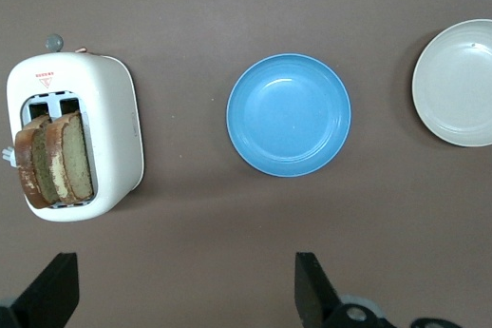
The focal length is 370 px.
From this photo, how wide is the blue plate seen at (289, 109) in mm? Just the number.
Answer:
197
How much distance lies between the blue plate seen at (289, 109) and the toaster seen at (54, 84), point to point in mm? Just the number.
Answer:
358
